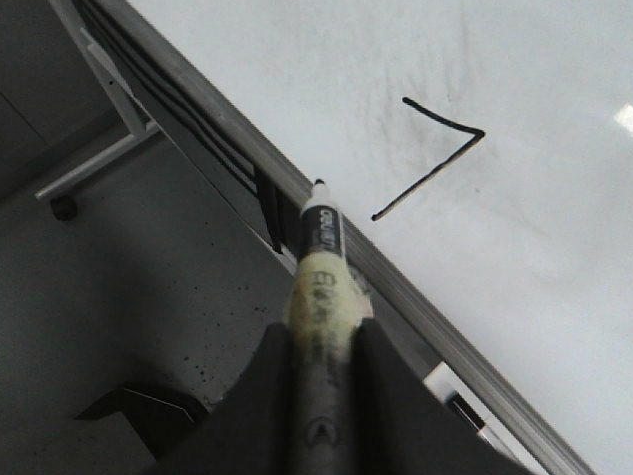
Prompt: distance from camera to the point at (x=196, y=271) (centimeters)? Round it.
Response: 119 centimeters

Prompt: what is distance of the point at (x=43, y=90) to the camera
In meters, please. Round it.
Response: 1.08 meters

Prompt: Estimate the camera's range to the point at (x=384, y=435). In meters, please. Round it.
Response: 0.07 meters

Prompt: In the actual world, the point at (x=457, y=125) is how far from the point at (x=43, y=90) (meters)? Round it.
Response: 1.10 meters

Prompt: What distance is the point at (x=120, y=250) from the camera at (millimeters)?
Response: 1216 millimeters

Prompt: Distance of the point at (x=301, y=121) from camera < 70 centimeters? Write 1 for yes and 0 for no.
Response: 1

